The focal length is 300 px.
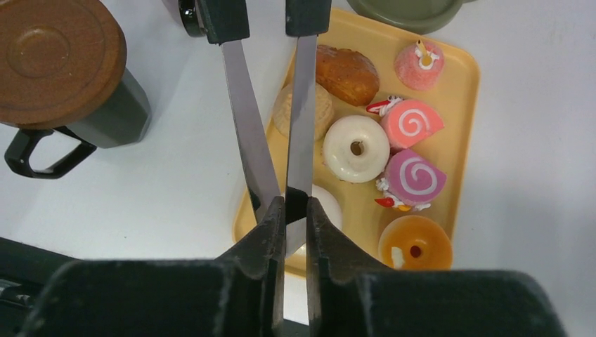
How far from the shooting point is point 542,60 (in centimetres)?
38.9

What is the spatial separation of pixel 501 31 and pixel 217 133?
0.386 metres

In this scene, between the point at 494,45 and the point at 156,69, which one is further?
the point at 494,45

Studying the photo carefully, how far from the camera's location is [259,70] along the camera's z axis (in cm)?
35.1

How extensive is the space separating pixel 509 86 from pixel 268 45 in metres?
0.303

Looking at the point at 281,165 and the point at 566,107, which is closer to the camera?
the point at 281,165

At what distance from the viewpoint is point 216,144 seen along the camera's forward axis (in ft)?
1.075

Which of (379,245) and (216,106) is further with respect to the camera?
(216,106)

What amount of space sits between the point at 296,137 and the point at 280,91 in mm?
197

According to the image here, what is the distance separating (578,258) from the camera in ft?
1.096

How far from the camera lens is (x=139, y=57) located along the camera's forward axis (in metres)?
0.342

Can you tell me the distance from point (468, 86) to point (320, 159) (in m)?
0.208

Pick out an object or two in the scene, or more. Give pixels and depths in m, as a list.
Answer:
- white donut (356, 148): 0.324 m
- orange donut (414, 246): 0.292 m
- steel blade (301, 119): 0.141 m
- brown bun (350, 74): 0.329 m
- yellow tray (460, 140): 0.350 m

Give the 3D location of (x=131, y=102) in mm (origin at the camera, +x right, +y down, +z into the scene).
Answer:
(-147, -58, 261)

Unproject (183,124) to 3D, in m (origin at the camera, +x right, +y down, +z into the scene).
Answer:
(-0.127, -0.048, 0.329)

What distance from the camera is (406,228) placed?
11.55 inches

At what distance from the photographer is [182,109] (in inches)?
13.11

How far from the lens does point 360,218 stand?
12.55 inches
